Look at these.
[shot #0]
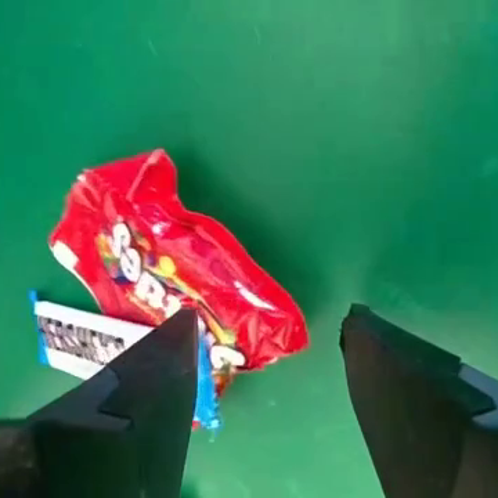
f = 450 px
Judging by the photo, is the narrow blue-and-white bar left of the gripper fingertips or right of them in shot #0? left
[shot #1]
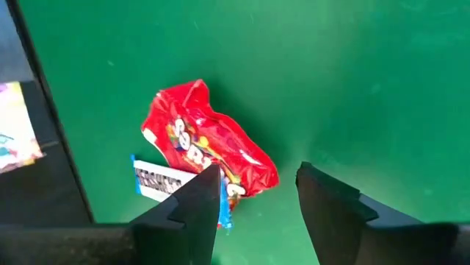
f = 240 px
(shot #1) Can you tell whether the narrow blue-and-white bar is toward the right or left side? left
